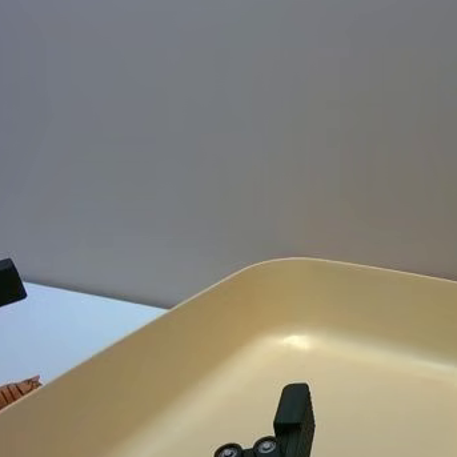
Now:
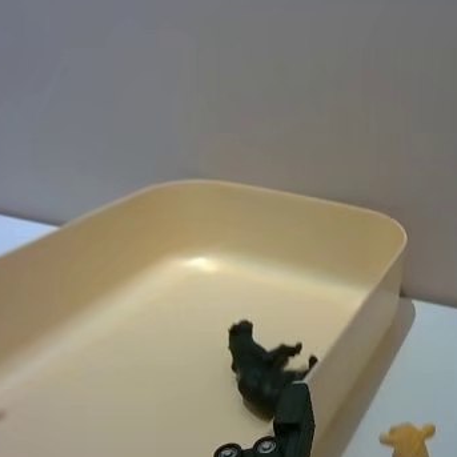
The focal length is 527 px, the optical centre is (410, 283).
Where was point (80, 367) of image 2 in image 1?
[187, 453]
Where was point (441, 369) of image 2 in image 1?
out of view
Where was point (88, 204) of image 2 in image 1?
[177, 281]
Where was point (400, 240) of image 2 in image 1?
out of view
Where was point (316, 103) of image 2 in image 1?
[426, 181]
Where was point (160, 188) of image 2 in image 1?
[260, 266]
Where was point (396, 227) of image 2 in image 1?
out of view
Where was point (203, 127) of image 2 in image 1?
[305, 205]
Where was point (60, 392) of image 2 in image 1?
out of view
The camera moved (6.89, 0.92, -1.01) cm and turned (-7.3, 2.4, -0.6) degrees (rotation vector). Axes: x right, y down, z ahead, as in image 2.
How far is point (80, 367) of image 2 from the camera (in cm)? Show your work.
In image 1: (187, 453)
Lens distortion: small
Corrected for the turn = (187, 453) rotated by (7.3, -2.4, 0.6) degrees = (167, 381)
Disparity in x = 167 - 80 = 87 px
Pixels from centre = 167 - 410 = -243 px
Depth = (focal length * move right - pixels from centre * move ahead) / disparity = (527 * 6.89 - (-243) * (-1.01)) / 87 = (3631.03 - 245.43) / 87 = 3385.6 / 87 = 38.9 cm
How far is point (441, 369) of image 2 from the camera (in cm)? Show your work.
In image 1: out of view, so can't triangulate
Depth by eye ≈ 40.1 cm
